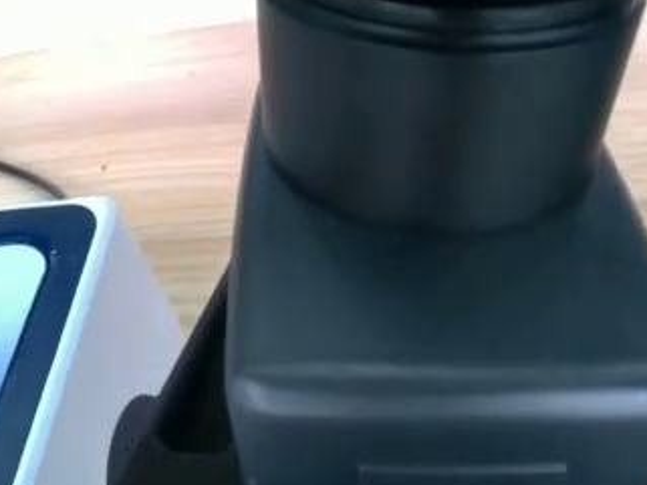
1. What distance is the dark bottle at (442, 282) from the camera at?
I'd estimate 2.3 in.
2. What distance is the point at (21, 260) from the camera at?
I'd estimate 6.7 in.
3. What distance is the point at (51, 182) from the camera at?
I'd estimate 13.3 in.
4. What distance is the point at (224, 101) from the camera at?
I'd estimate 14.6 in.
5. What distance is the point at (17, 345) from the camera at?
I'd estimate 5.8 in.
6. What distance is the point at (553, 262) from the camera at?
I'd estimate 2.4 in.
